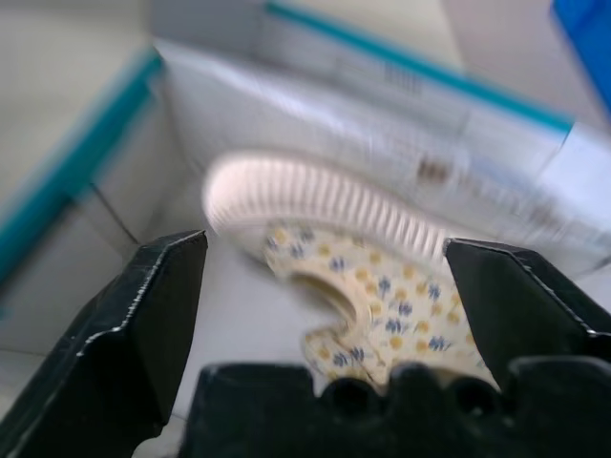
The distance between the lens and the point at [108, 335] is 55 mm.
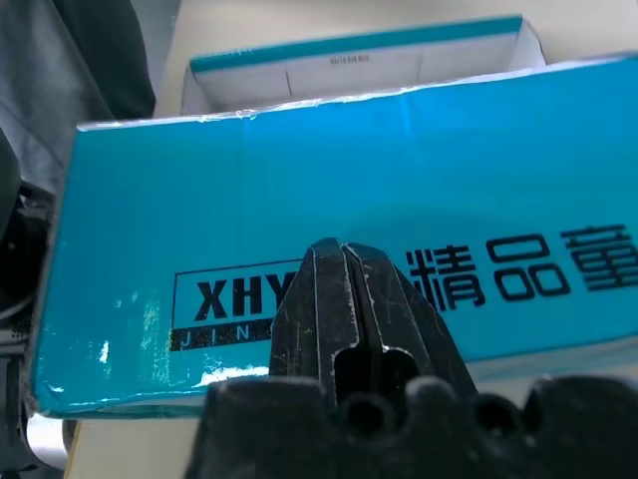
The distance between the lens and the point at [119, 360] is 106 mm.
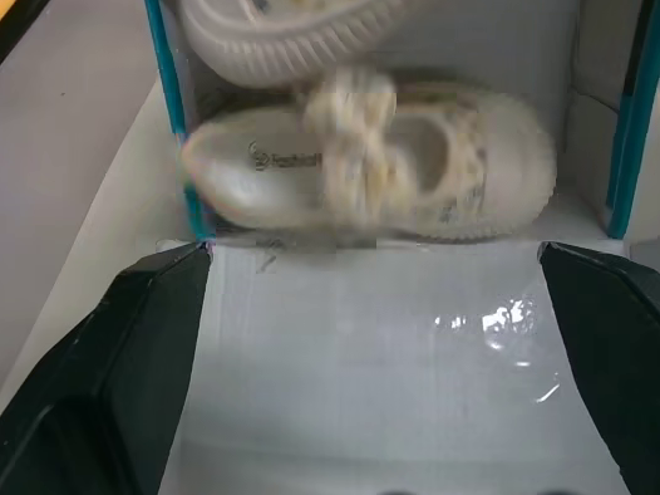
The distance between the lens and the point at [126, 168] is 334 mm.
